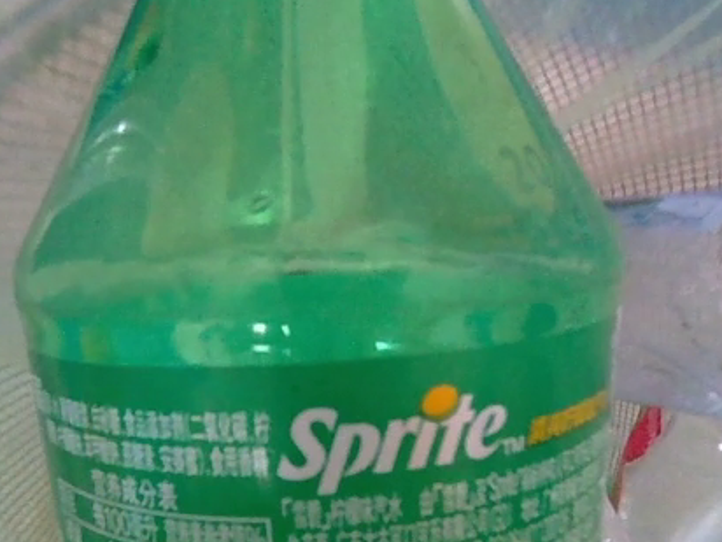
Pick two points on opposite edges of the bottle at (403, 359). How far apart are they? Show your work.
True size ≈ 5.1 cm
Edges: (32, 359), (608, 359)
Size in the image = 608 − 32 = 576 px
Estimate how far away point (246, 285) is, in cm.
5.1
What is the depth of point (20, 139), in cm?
10.7
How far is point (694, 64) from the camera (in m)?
0.150
